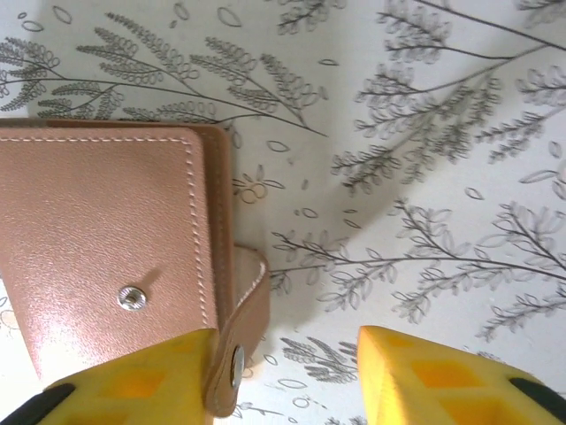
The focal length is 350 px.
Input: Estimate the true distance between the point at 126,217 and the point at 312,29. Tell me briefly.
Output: Best guess: 7.4cm.
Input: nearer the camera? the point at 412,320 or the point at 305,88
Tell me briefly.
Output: The point at 305,88 is nearer.
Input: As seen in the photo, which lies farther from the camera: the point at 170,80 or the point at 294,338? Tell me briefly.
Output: The more distant is the point at 294,338.
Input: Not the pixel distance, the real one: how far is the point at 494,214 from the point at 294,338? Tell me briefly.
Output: It comes to 8.2cm.
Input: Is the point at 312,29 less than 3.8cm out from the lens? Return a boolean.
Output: False
